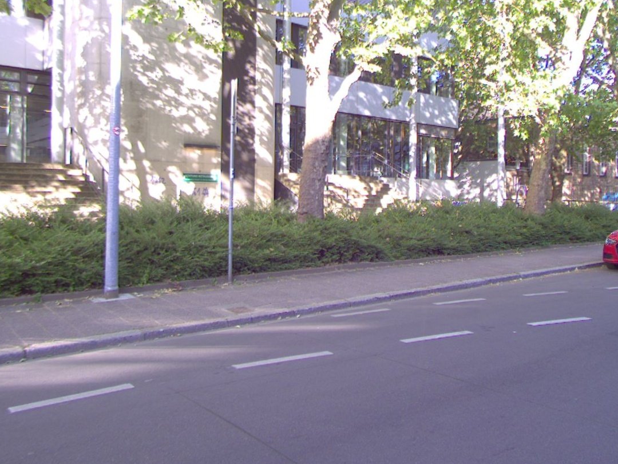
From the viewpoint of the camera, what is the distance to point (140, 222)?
9.55 metres

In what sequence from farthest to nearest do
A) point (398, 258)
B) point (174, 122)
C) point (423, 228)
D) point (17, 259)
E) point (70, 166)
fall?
1. point (174, 122)
2. point (70, 166)
3. point (423, 228)
4. point (398, 258)
5. point (17, 259)

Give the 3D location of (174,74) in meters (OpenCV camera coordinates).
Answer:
(-4.13, -4.65, 17.20)

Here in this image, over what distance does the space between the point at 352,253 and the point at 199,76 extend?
9068 millimetres

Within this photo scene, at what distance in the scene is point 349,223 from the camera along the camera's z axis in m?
11.7

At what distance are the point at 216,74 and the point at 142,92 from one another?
267 cm

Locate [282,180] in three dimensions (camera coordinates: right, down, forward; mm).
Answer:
(-988, -1841, 20924)

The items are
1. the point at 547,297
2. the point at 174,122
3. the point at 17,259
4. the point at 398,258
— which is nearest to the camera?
the point at 17,259

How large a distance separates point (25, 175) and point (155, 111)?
405cm

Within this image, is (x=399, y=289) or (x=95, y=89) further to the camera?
(x=95, y=89)

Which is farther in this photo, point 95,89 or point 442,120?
point 442,120

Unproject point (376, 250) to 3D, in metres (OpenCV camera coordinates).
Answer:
(1.39, 0.37, 11.86)

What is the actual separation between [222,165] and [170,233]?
30.0 feet

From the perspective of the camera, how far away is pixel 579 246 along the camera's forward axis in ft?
54.6

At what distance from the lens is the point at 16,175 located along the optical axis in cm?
1473

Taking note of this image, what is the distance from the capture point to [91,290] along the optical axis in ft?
26.4

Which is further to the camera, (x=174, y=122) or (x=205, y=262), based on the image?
(x=174, y=122)

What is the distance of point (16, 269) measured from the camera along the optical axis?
7514 mm

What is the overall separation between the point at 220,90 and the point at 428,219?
8194 millimetres

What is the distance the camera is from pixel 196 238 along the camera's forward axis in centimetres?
963

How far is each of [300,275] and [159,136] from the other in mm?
8845

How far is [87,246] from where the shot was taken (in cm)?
856

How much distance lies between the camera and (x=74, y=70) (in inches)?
653
